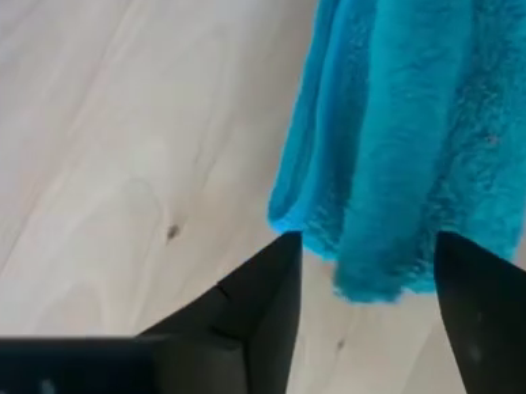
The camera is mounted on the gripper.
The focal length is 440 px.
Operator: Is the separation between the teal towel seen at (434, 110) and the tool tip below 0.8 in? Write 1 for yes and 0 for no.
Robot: 0
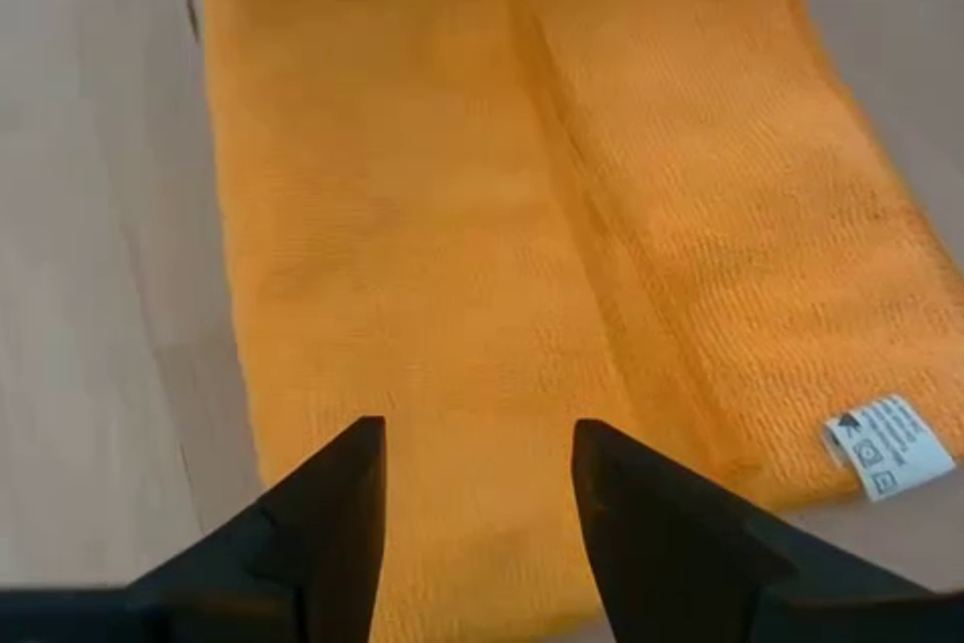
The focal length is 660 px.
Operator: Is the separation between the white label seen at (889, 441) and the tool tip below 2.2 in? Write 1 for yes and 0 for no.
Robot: 0
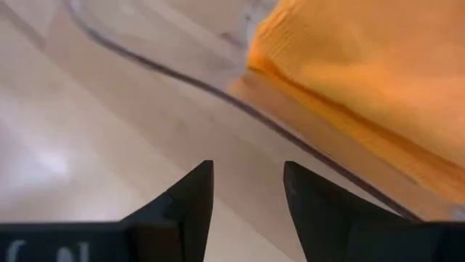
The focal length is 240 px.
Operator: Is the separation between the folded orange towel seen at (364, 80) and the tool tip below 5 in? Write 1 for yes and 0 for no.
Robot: 1
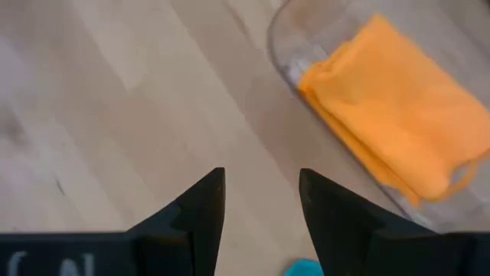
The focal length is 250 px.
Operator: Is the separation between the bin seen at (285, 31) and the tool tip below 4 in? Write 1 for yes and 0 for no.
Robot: 0
